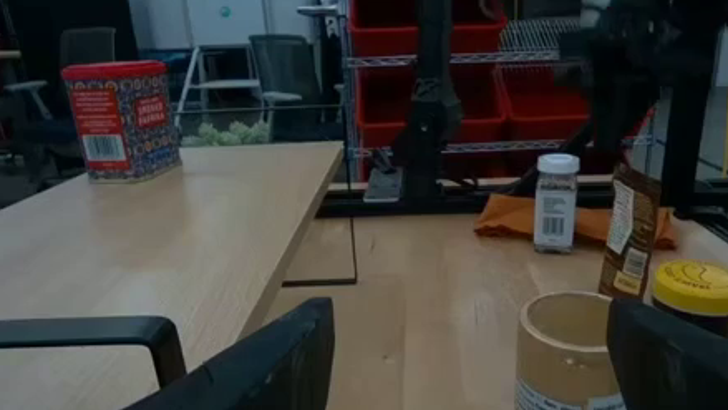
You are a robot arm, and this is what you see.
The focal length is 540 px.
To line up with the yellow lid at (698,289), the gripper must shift right.
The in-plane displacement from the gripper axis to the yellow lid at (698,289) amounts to 14cm right and 7cm down.
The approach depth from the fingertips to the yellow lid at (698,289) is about 17cm.
